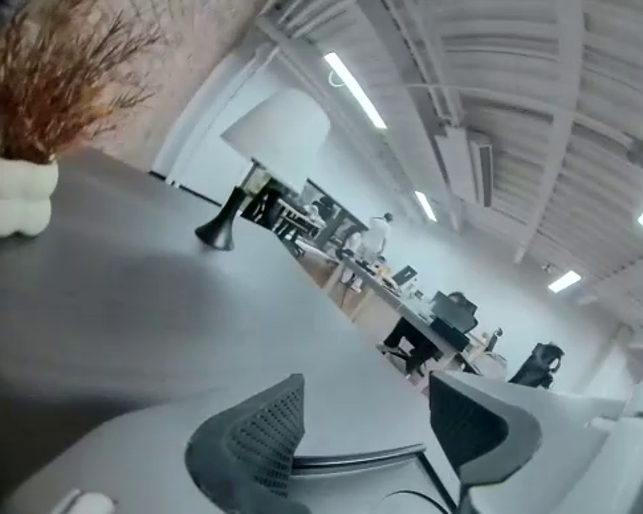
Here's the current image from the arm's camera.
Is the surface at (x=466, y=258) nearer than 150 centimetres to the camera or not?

no

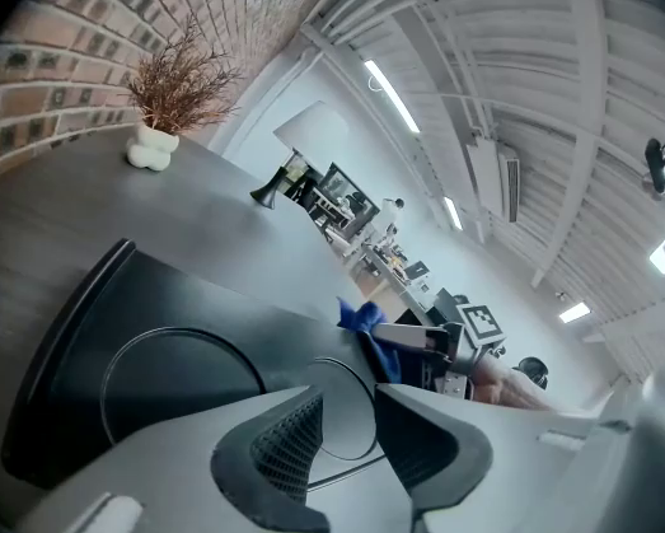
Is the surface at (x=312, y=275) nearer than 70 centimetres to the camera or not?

yes

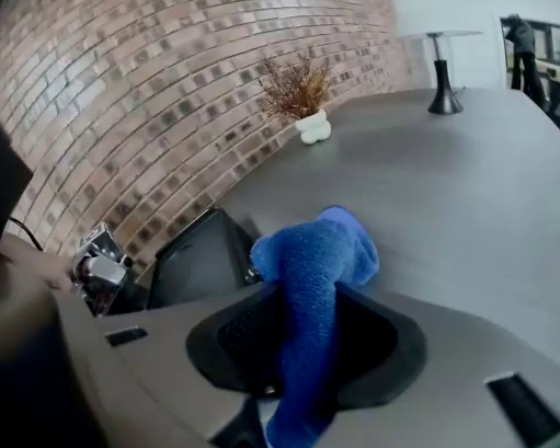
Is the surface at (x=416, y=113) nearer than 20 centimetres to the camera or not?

no

